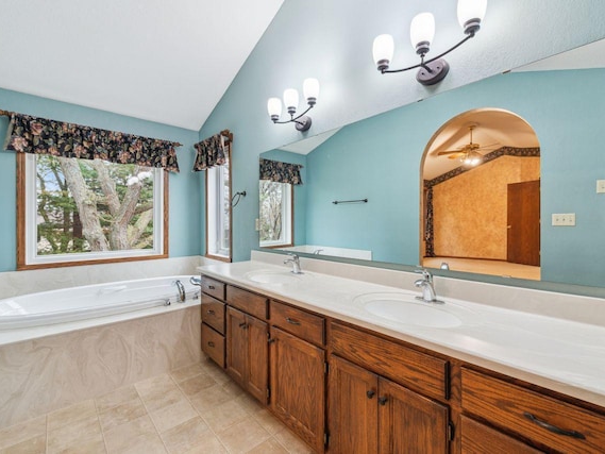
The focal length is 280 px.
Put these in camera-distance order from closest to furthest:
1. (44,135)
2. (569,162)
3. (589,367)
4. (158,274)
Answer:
(589,367) → (569,162) → (44,135) → (158,274)

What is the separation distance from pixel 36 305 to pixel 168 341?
4.15ft

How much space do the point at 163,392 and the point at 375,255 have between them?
6.01ft

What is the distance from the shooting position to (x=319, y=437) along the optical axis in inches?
51.8

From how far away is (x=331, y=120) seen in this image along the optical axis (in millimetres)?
1974

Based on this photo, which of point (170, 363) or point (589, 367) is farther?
point (170, 363)

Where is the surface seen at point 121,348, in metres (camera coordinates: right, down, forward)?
(-1.34, 0.91, 2.15)

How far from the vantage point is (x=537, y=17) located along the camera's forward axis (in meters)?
1.08

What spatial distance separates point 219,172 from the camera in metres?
3.57

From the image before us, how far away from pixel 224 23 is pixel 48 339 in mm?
2779

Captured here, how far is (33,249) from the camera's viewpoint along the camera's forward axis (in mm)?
2782

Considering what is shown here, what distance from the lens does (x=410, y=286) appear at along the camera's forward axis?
1.47 metres

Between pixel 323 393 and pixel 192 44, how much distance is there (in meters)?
2.99

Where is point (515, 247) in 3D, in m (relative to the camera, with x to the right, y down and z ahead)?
(0.94, 0.09, 1.17)

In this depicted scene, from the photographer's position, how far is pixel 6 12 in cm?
212

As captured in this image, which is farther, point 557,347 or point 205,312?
point 205,312

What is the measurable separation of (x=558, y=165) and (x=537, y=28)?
57 centimetres

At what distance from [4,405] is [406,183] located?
2747 mm

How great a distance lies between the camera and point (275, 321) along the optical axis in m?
1.57

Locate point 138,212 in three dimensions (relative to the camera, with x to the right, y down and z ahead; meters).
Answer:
(-1.95, -0.18, 3.42)

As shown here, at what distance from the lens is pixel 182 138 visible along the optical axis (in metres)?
3.57

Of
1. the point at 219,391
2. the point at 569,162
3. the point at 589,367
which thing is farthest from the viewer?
the point at 219,391

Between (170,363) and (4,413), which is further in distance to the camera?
(170,363)
